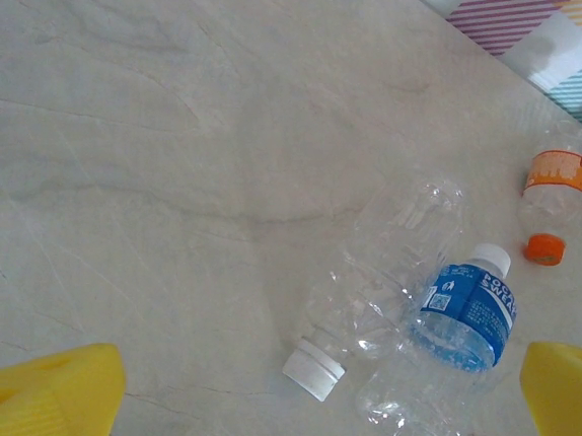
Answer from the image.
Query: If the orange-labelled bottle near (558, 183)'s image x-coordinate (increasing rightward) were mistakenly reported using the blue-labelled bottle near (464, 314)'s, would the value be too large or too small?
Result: too small
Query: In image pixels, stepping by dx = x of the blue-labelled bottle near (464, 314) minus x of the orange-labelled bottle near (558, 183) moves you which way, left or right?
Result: left
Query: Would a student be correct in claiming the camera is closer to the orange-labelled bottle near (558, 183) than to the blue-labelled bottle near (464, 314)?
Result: no
